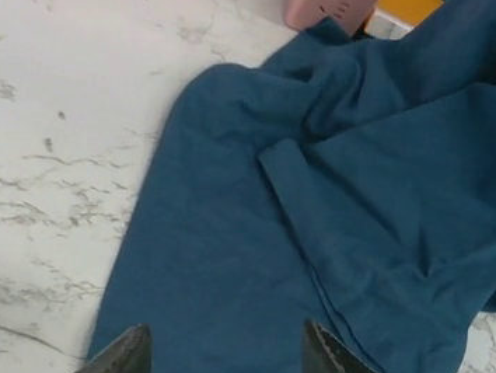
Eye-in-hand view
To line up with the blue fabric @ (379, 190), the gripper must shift right.
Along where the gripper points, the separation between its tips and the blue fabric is 203 millimetres.
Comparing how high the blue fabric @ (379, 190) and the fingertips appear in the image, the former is higher.
